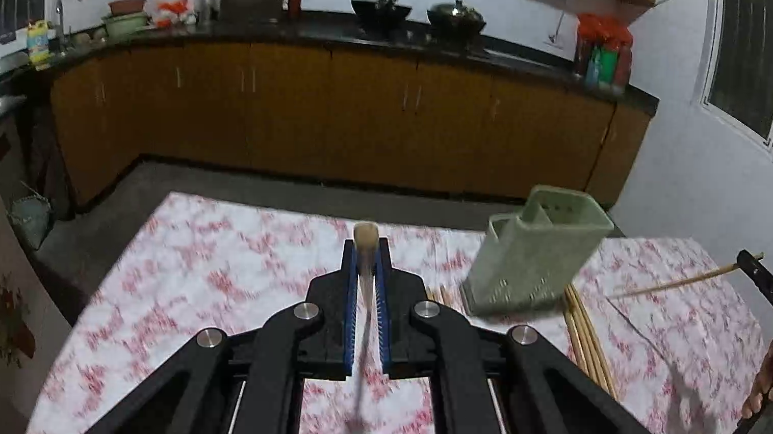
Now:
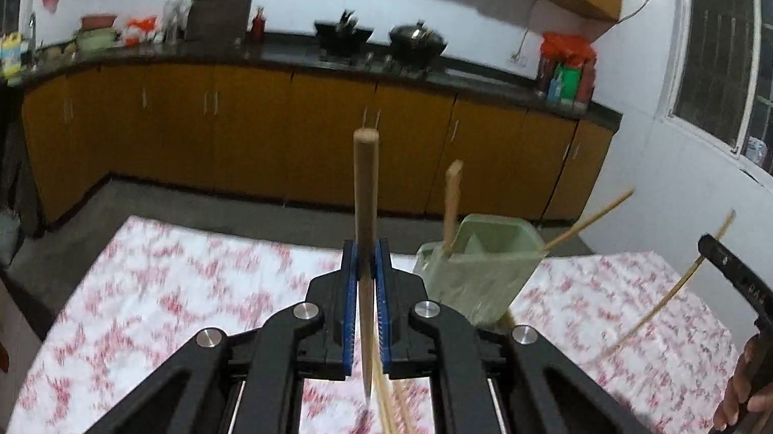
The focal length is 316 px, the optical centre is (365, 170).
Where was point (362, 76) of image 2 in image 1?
[403, 54]
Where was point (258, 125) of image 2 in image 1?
[297, 103]
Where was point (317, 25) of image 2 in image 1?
[355, 3]
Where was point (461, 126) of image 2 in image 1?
[502, 106]
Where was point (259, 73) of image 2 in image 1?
[298, 51]
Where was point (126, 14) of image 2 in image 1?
out of view
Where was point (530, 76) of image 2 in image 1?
[568, 58]
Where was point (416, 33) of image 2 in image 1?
[455, 11]
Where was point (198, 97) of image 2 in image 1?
[234, 76]
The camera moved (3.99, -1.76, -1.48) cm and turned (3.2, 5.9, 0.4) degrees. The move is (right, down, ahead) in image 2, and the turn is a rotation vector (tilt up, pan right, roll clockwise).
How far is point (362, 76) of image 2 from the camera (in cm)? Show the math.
Same point in image 1: (403, 54)
Lens distortion: small
Corrected for the turn = (403, 54) rotated by (-3.2, -5.9, -0.4) degrees = (369, 74)
Parallax in x = 369 - 362 = 7 px, too small to triangulate
Depth ~ 135.2 cm
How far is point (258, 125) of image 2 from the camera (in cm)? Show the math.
Same point in image 1: (297, 103)
Lens distortion: small
Corrected for the turn = (297, 103) rotated by (-3.2, -5.9, -0.4) degrees = (263, 120)
Parallax in x = 263 - 258 = 5 px, too small to triangulate
Depth ~ 141.1 cm
